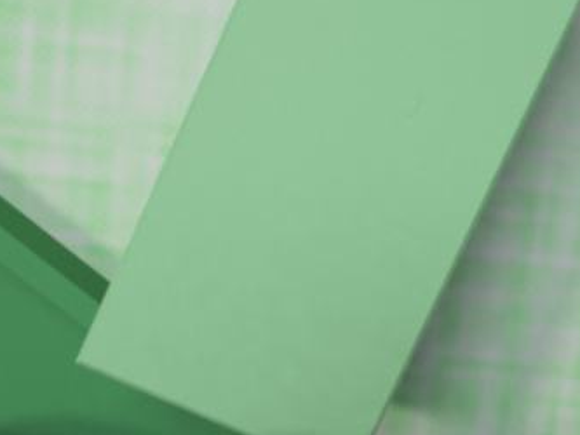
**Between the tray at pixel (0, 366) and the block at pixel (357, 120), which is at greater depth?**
the tray

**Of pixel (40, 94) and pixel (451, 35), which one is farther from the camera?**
pixel (40, 94)

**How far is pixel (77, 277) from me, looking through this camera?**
18.8 cm

